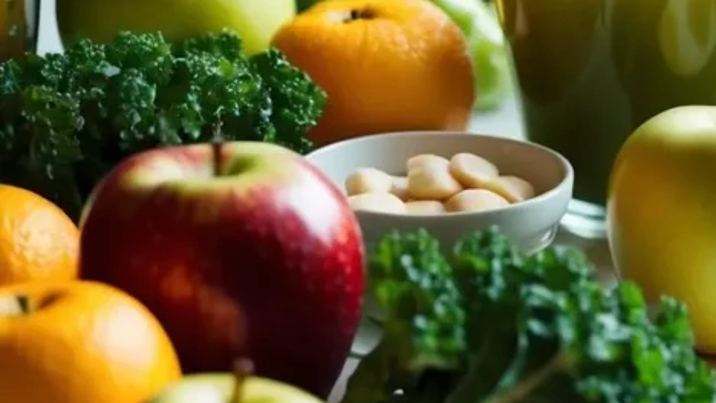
### How far does the small white bowl seen at column 458, row 224 sit from the red and yellow apple seen at column 231, row 258?
A. 0.065 meters B. 0.044 meters C. 0.096 meters D. 0.030 meters
C.

### To pick up the red and yellow apple seen at column 231, row 258, how wide is it across?
A. 0.079 meters B. 0.038 meters
A.

### What's your best estimate of how long the small white bowl is?
A. 0.492 meters B. 0.149 meters C. 0.082 meters D. 0.271 meters
C.

